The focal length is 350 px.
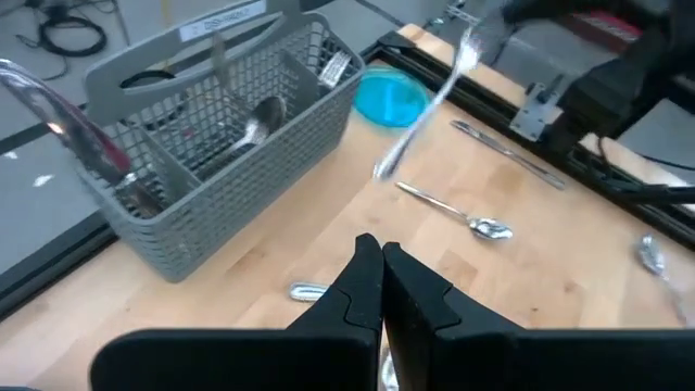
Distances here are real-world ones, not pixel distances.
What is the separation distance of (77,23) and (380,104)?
1.962m

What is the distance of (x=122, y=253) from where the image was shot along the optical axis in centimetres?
36.9

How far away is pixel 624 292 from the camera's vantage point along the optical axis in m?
0.484

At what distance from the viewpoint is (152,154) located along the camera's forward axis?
0.320 metres

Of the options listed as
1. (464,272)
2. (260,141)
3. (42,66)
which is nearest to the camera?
(260,141)

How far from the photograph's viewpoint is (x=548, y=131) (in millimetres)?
598

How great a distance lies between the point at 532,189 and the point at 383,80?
309 mm

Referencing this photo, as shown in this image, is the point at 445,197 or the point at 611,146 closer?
the point at 445,197

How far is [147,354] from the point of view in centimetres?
3.5

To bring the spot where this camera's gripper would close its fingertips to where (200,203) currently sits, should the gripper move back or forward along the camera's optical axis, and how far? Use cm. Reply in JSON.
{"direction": "forward", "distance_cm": 19.0}

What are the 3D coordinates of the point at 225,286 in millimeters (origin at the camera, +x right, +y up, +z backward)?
(-133, -93, -374)

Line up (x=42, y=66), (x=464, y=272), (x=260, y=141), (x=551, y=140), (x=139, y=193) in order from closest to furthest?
(x=139, y=193) → (x=260, y=141) → (x=464, y=272) → (x=551, y=140) → (x=42, y=66)

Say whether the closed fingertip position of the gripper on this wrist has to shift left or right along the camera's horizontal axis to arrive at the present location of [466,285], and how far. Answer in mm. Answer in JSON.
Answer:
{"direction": "right", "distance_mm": 134}

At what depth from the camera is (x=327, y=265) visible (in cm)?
41.4

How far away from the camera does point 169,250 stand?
0.306 metres

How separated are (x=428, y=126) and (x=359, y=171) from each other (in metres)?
0.167

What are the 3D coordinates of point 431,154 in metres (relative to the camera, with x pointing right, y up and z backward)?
(0.128, 0.070, -0.557)

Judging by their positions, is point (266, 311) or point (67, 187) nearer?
point (266, 311)

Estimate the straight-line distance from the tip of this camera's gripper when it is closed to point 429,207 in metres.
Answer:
0.399

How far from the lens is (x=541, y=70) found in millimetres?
2094

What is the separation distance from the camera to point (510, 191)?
21.58 inches

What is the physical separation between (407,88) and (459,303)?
0.602 meters

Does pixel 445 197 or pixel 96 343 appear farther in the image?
pixel 445 197

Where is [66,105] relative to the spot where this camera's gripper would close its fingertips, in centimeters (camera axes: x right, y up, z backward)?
(-21.4, 8.6, -14.1)

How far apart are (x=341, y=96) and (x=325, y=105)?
0.030 metres

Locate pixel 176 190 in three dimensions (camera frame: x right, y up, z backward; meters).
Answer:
(-0.166, 0.008, -0.334)

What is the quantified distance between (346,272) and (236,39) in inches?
14.53
